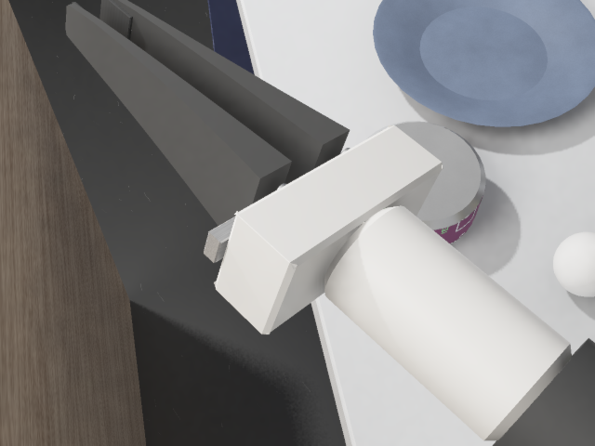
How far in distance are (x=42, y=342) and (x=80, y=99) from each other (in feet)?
3.11

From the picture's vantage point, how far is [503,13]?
2.023 feet

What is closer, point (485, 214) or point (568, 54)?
point (485, 214)

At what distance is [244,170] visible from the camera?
261 mm

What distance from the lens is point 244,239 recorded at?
244mm

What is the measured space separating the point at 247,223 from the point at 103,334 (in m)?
0.74

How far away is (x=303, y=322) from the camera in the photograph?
124.4cm

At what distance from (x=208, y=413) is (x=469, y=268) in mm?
973

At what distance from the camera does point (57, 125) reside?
87.1 cm

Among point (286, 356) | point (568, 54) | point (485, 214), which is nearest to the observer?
point (485, 214)

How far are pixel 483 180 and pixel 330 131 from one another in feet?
0.79

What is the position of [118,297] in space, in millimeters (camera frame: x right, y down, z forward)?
(-257, 108, 1131)

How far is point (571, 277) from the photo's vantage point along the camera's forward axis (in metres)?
0.47

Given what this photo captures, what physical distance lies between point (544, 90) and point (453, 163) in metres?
0.12

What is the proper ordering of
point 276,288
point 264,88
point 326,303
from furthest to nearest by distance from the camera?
point 326,303
point 264,88
point 276,288

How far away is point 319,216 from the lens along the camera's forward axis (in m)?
0.25

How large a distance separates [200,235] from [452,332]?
111.0 cm

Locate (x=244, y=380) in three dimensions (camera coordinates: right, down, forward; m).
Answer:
(-0.080, 0.239, 1.194)

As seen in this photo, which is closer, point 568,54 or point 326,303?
point 326,303

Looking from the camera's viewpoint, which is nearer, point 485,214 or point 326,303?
point 326,303

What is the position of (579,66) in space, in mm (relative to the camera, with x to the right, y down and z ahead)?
(206, -114, 574)

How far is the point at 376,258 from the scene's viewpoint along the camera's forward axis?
9.80 inches

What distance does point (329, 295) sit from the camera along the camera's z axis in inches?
10.35
